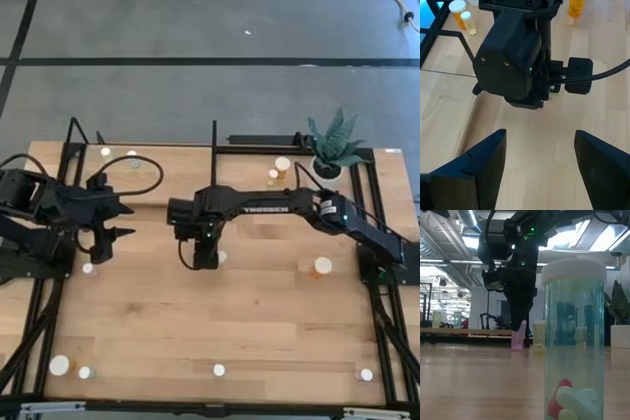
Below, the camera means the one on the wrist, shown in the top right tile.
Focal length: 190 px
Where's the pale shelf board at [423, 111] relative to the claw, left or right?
Left
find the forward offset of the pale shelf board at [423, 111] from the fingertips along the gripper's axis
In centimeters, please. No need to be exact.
27 centimeters
